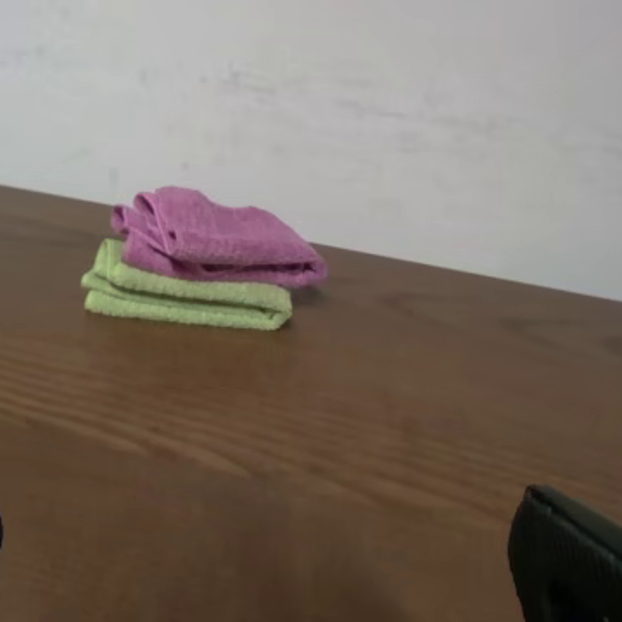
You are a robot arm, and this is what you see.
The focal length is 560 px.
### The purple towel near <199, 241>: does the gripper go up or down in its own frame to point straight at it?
For pointing at the purple towel near <199, 241>, the required vertical shift in the gripper frame is down.

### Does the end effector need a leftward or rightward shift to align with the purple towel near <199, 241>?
With respect to the fingers, the purple towel near <199, 241> is located on the left.

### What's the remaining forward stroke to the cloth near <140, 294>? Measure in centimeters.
The forward offset of the cloth near <140, 294> from the gripper's fingertips along the tool axis is 33cm.

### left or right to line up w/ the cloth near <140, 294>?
To center on the cloth near <140, 294>, the arm must translate left.

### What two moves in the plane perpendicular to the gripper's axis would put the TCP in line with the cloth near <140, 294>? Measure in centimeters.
The sideways and vertical offset from the gripper's axis to the cloth near <140, 294> is 9cm left and 11cm down.

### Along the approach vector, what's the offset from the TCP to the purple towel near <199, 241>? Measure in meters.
Along the gripper's pointing direction, the purple towel near <199, 241> lies ahead of the fingertips by 0.33m.

